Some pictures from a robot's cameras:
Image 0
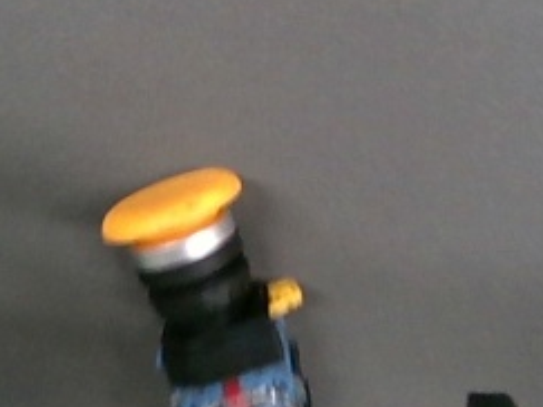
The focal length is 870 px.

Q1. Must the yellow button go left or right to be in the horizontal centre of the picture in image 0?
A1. Right.

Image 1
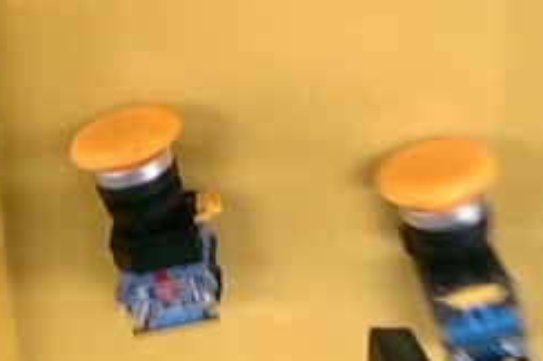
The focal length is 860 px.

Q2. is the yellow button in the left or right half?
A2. Right.

